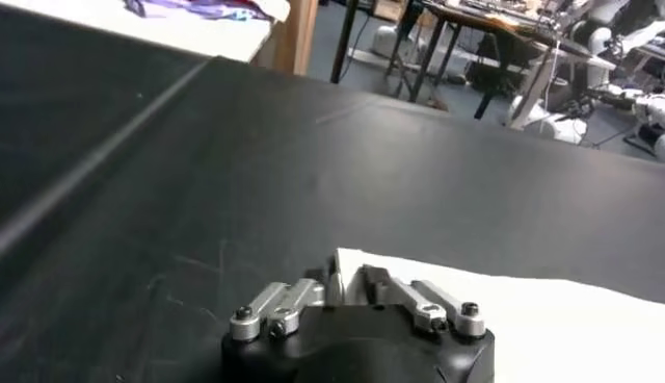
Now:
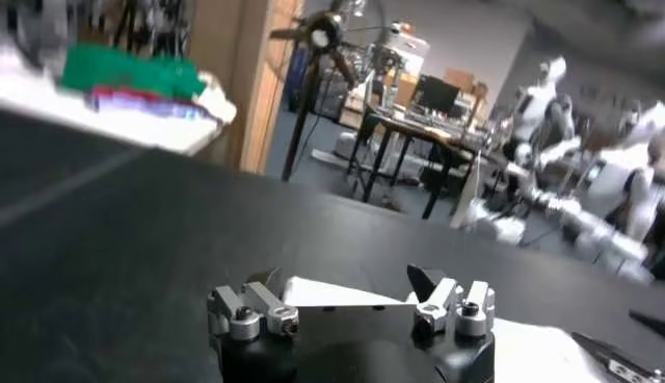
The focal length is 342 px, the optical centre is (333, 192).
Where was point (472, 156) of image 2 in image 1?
[548, 48]
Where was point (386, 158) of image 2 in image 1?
[433, 55]
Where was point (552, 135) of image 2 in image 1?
[641, 16]
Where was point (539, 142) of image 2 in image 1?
[623, 24]
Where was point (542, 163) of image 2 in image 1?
[624, 52]
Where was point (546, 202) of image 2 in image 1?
[633, 99]
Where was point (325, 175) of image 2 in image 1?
[364, 77]
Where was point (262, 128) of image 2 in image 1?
[301, 26]
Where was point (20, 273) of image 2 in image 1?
[136, 221]
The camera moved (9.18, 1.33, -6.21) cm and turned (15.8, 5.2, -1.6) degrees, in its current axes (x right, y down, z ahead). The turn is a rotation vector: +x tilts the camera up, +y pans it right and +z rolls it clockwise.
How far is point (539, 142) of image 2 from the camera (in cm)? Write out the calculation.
Same point in image 1: (623, 24)
Lens distortion: small
Corrected for the turn = (623, 24) rotated by (-15.8, -5.2, 1.6) degrees = (556, 143)
Disparity in x = 556 - 539 = 17 px
Pixels from centre = 556 - 333 = 223 px
Depth = (focal length × move right - pixels from centre × move ahead) / disparity = (342 × 9.18 - 223 × (-6.21)) / 17 = (3139.56 - (-1384.83)) / 17 = 4524.39 / 17 = 266.1 cm
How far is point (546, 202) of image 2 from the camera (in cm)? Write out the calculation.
Same point in image 1: (633, 99)
Lens distortion: small
Corrected for the turn = (633, 99) rotated by (-15.8, -5.2, 1.6) degrees = (575, 206)
Disparity in x = 575 - 546 = 29 px
Pixels from centre = 575 - 333 = 242 px
Depth = (focal length × move right - pixels from centre × move ahead) / disparity = (342 × 9.18 - 242 × (-6.21)) / 29 = (3139.56 - (-1502.82)) / 29 = 4642.38 / 29 = 160.1 cm
